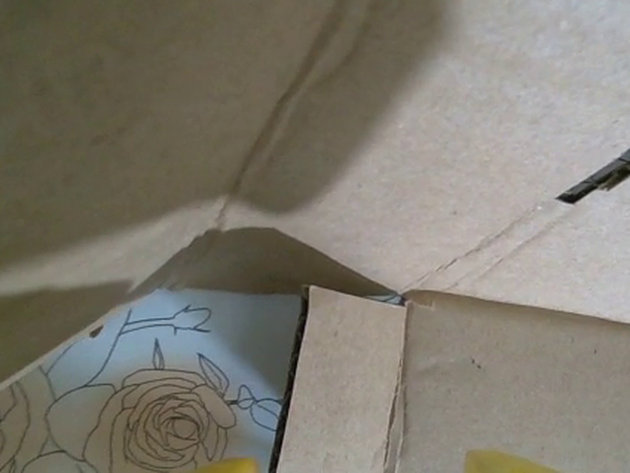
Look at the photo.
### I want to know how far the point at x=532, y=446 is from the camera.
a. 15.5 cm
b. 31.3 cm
a. 15.5 cm

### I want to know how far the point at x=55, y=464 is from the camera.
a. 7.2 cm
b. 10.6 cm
b. 10.6 cm

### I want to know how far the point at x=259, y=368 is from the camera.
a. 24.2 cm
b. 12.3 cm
b. 12.3 cm

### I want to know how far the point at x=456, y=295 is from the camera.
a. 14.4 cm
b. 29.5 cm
a. 14.4 cm

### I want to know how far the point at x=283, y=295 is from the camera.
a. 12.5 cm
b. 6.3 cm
a. 12.5 cm

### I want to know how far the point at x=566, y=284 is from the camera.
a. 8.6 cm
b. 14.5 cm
b. 14.5 cm

